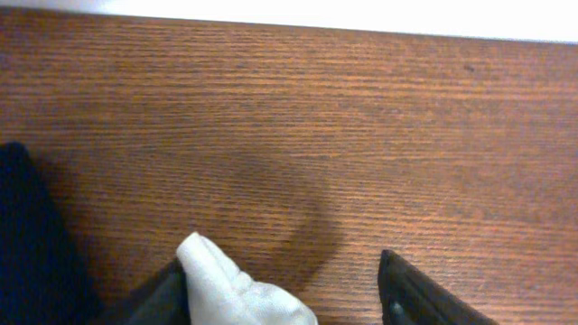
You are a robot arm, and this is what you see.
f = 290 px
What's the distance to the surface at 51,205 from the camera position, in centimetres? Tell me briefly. The z-distance from the camera to the surface at 51,205 is 9.8 cm.
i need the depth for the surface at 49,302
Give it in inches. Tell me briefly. The distance between the lens and the surface at 49,302 is 3.5 in.
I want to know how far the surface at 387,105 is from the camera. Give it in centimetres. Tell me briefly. The distance between the lens and the surface at 387,105 is 12.5 cm.
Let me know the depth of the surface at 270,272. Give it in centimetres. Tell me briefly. Measured from the camera, the surface at 270,272 is 10.8 cm away.
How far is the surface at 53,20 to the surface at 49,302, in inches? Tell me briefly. Straight-line distance, the surface at 53,20 to the surface at 49,302: 4.4 in.
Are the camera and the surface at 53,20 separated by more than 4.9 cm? Yes.
